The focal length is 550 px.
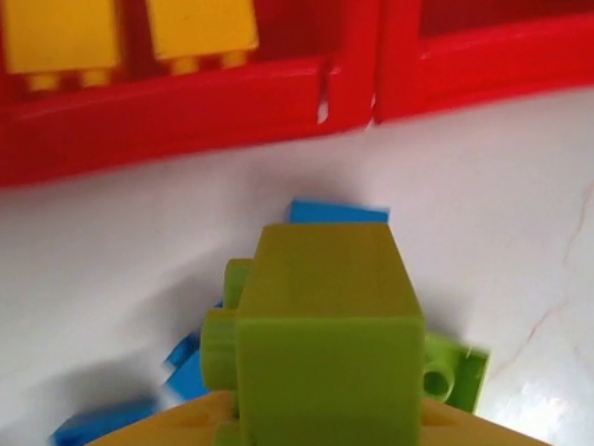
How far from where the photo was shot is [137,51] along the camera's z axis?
188mm

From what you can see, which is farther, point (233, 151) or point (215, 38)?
point (233, 151)

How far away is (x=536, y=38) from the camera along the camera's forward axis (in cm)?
16.6

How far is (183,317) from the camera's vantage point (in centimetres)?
19.8

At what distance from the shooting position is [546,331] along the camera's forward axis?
0.688 feet

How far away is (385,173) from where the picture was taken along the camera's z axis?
207 millimetres

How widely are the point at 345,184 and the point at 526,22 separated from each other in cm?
8.1

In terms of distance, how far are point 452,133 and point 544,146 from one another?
38 millimetres

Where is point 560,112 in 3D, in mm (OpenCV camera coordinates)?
(105, -44, 214)

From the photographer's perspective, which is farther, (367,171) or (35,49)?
(367,171)

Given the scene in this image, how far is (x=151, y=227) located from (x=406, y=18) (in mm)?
113

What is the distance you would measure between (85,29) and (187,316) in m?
0.10

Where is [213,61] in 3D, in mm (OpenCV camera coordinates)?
(-26, -51, 172)

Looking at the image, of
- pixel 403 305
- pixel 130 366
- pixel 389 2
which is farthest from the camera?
pixel 130 366

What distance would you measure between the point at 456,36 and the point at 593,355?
0.450 feet

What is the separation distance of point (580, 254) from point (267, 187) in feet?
0.41

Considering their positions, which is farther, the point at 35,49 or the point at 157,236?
the point at 157,236

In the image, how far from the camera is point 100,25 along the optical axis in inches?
6.53

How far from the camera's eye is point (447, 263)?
0.680 feet

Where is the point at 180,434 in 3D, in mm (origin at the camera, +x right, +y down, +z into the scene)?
(-16, 29, 75)

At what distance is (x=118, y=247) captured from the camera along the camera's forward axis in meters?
0.20

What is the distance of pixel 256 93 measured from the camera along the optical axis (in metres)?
0.16

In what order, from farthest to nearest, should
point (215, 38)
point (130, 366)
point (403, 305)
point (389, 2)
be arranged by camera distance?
point (130, 366) > point (215, 38) > point (389, 2) > point (403, 305)
